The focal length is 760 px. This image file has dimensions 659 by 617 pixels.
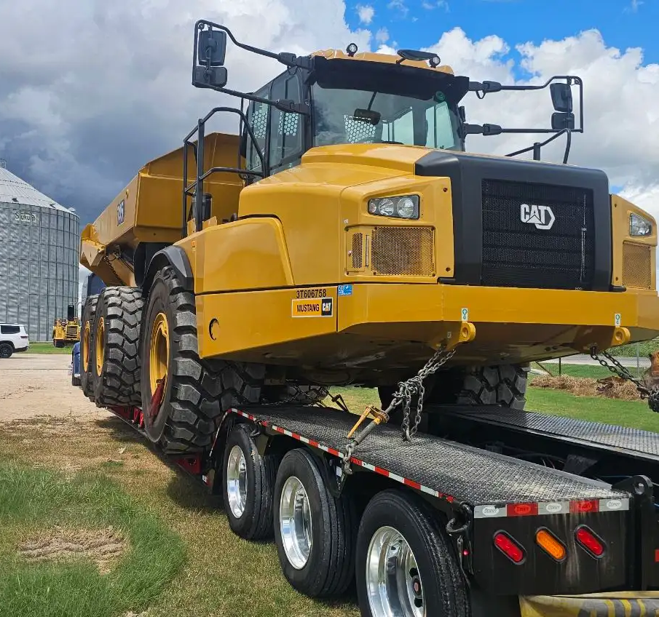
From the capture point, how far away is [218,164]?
805 cm

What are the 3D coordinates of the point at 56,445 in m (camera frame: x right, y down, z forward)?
(-3.45, 1.73, 9.54)

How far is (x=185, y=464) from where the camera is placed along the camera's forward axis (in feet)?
23.7

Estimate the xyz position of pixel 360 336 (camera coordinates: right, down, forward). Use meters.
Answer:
(0.19, 0.17, 4.60)

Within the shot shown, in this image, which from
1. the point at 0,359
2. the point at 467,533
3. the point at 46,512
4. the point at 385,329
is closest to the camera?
the point at 467,533

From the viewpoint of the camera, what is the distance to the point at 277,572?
5.12m

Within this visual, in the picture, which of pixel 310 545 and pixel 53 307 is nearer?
pixel 310 545

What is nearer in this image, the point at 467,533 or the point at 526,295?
the point at 467,533

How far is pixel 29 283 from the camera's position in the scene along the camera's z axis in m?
60.5

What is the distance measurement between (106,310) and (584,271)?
18.7 feet

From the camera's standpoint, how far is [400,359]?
5445mm

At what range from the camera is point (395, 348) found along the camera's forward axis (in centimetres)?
493

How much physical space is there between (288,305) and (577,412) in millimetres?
11244

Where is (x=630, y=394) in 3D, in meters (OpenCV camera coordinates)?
(6.98, 2.00, 17.52)

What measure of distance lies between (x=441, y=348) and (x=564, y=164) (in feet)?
4.94

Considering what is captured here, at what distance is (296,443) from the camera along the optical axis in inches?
212

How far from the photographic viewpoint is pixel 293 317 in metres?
4.96

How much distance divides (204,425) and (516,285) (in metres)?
3.12

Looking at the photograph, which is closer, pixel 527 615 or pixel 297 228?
pixel 527 615

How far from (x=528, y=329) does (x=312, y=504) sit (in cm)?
173

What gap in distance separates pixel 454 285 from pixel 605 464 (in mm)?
1566

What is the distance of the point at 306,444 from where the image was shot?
4.92 metres

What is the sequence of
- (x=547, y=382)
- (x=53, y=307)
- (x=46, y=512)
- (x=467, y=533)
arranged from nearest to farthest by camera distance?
(x=467, y=533)
(x=46, y=512)
(x=547, y=382)
(x=53, y=307)
